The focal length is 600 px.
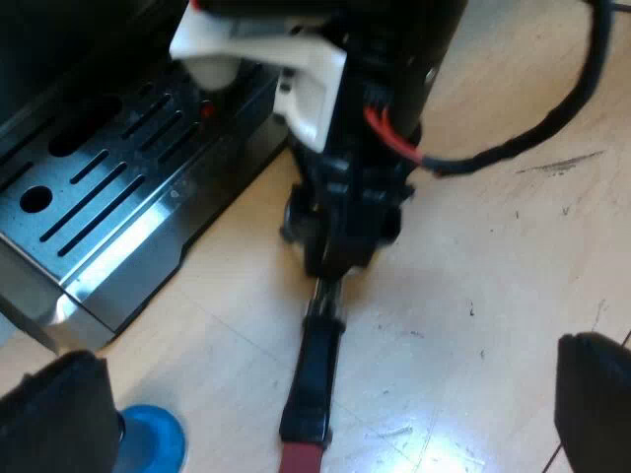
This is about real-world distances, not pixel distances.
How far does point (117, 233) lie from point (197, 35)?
14.1 centimetres

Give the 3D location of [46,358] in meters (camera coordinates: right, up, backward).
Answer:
(-0.165, -0.064, -0.361)

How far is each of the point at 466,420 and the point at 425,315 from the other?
66mm

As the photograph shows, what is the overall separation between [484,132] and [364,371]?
0.197 m

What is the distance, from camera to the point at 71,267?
1.094 ft

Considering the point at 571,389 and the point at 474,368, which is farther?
the point at 474,368

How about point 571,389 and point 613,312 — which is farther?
point 613,312

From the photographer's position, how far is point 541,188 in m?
0.408

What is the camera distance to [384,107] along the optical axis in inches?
9.73

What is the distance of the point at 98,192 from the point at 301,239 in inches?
5.58

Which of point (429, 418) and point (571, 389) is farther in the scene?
point (429, 418)

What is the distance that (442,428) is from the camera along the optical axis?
1.112 feet

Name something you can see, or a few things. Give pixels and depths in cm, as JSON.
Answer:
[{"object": "espresso machine", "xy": [108, 197], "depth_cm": 35.5}, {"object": "blue tamper", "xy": [153, 441], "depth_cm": 31.9}, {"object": "pale wooden table", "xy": [494, 246], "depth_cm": 39.0}]

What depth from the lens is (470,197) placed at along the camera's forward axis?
407 mm

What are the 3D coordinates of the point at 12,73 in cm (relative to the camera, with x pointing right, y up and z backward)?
(-19.2, 11.0, -37.1)

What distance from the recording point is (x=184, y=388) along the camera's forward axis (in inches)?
14.00

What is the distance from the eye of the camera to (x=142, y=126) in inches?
14.90

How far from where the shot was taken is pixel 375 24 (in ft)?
0.745
